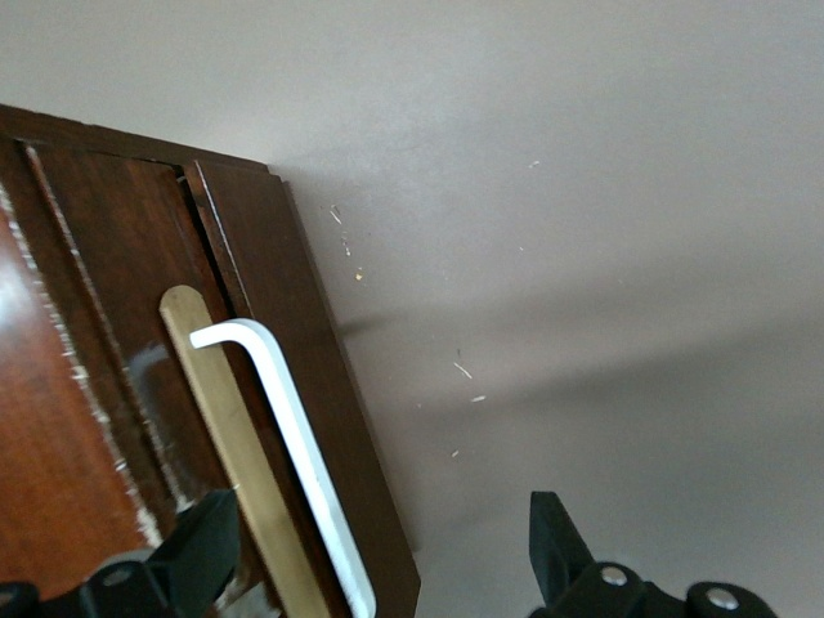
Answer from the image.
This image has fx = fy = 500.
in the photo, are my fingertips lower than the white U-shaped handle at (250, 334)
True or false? True
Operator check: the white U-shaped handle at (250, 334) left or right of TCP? left
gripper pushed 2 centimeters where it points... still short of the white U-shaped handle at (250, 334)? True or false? True
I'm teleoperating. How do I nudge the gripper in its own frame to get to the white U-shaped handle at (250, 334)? Left: 5.9 centimeters, up: 5.0 centimeters, forward: 4.8 centimeters
